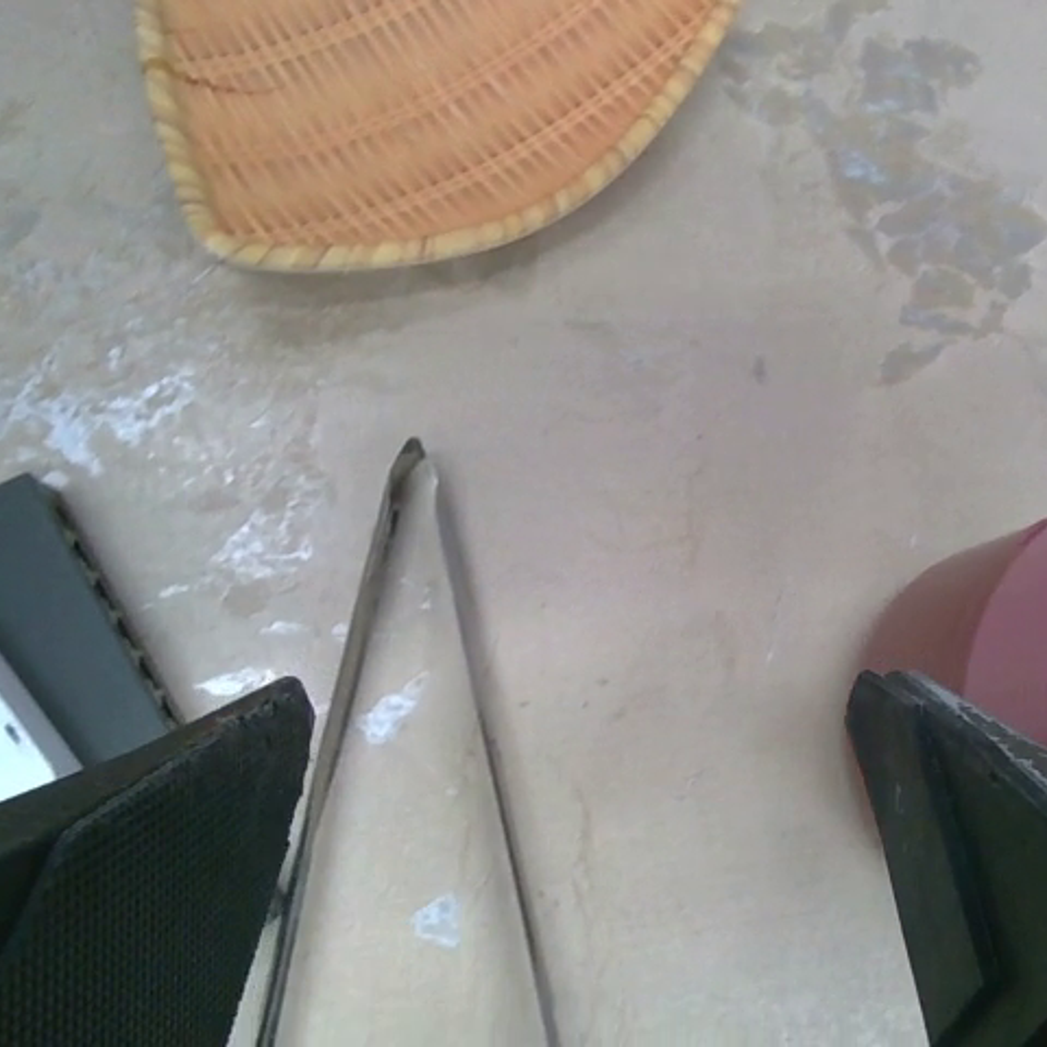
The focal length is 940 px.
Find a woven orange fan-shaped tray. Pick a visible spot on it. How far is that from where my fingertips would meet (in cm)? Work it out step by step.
Where the fingertips would meet: at (602, 683), depth: about 14.8 cm
Woven orange fan-shaped tray: at (389, 129), depth: about 35.7 cm
Ahead = object depth - fingertip depth = 35.7 - 14.8 = 20.9 cm
Right of the fingertips: about -9.2 cm
Down from the fingertips: about -17.6 cm
Straight-line distance = sqrt(ahead^2 + right^2 + down^2) = sqrt(20.9^2 + (-9.2)^2 + (-17.6)^2) = 28.8 cm
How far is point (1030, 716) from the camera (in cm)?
22.6
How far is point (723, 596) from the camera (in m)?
0.358
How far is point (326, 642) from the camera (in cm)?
32.5
